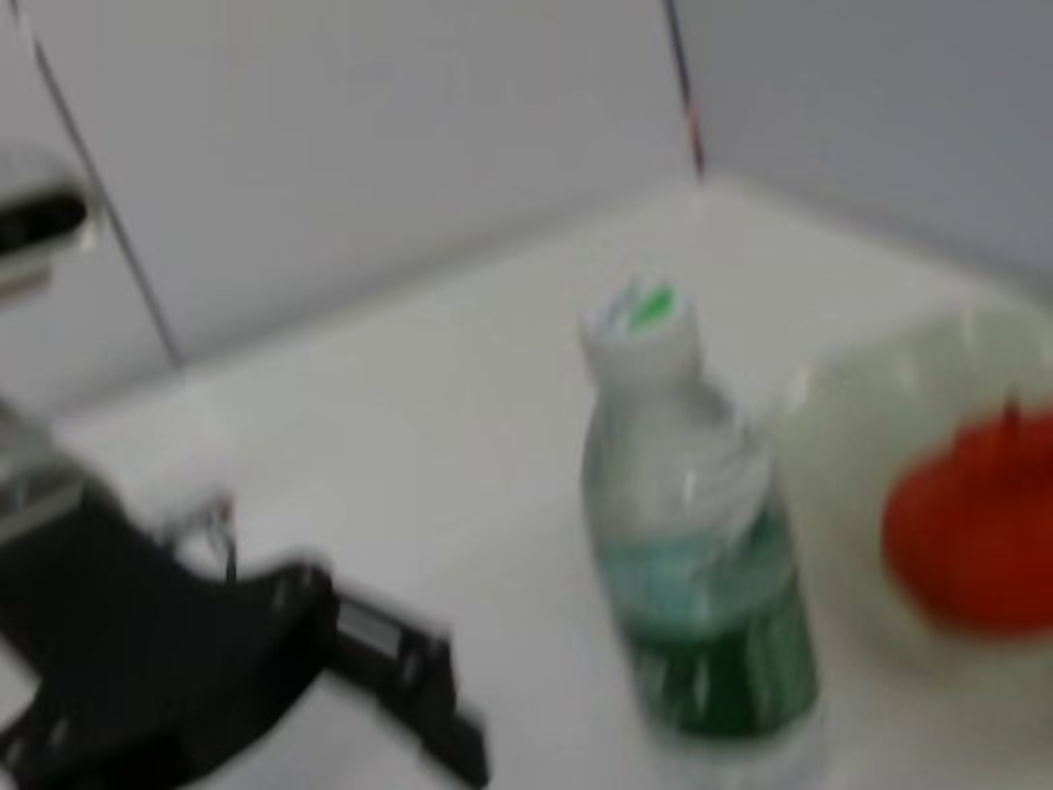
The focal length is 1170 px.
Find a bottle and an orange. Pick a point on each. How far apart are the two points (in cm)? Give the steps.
Bottle: at (693, 597), depth ≈ 33.8 cm
Orange: at (976, 529), depth ≈ 39.2 cm
Offset in the image plane ≈ 10.5 cm
Depth offset = 39.2 - 33.8 = 5.4 cm
Distance = sqrt(offset in the image plane^2 + depth offset^2) = sqrt(10.5^2 + 5.4^2) = 11.8 cm
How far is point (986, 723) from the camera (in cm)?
37.7
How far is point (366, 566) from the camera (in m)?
0.529
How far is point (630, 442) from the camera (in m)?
0.328
